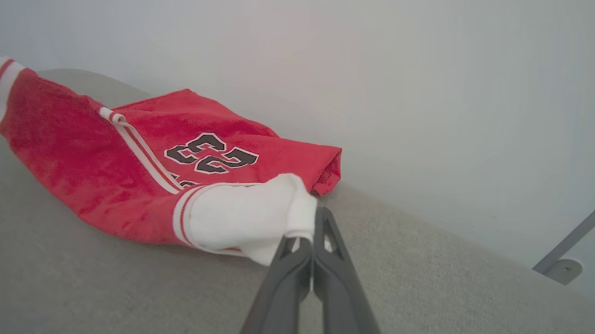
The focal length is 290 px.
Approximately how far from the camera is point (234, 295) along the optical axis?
0.230 meters

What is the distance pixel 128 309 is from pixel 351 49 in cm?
39.5

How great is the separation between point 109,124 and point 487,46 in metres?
0.432

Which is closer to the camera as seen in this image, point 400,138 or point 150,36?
point 400,138

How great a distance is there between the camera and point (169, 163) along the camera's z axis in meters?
0.345

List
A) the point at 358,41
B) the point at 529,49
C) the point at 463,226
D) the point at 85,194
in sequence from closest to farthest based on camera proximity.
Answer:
the point at 85,194 → the point at 529,49 → the point at 358,41 → the point at 463,226

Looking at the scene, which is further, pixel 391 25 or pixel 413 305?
pixel 391 25

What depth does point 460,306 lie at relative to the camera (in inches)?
9.97

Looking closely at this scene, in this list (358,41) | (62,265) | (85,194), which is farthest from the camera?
(358,41)

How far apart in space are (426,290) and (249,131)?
0.308 m

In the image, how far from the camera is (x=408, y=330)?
0.750 feet

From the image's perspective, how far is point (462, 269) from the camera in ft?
0.955

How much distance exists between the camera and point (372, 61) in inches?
16.09

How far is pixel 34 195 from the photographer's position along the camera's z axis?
0.281 metres

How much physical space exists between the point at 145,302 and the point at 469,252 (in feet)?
1.052

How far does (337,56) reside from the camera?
42.6 centimetres

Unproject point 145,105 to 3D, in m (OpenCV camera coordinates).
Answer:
(-0.227, -0.093, 0.437)

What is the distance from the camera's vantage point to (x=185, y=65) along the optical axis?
1.873 feet

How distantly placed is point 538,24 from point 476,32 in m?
0.063

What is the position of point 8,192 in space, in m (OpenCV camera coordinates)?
(-0.281, 0.025, 0.279)

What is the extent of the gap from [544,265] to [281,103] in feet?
1.747

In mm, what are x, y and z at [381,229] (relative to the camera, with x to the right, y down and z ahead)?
(93, 69, 316)

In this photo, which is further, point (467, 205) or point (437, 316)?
point (467, 205)
